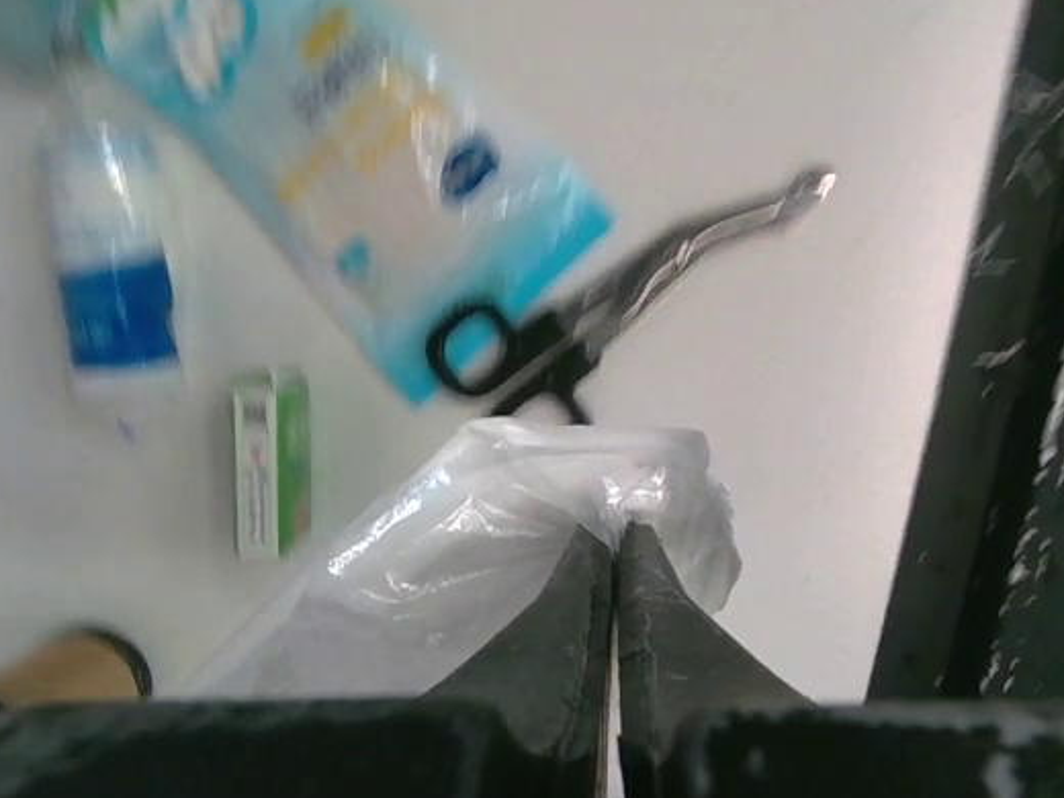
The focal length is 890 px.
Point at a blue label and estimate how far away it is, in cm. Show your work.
Location: (119, 299)
Edges: (113, 269), (128, 366)
Size in the image = √((128 − 113)² + (366 − 269)²) = 98 px
Real size ≈ 3.0 cm
Distance = focal length × real size / size in the image = 890 × 3.0 / 98 = 27.2 cm
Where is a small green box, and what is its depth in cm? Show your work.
Location: (269, 397)
Edges: (272, 371), (272, 557)
Size in the image = 557 − 371 = 186 px
Real size ≈ 5.9 cm
Distance = focal length × real size / size in the image = 890 × 5.9 / 186 = 28.2 cm
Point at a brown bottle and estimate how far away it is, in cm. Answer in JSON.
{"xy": [82, 668], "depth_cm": 29.6}
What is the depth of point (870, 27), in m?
0.289
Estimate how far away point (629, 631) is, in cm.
9.7
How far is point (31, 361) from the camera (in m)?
0.306
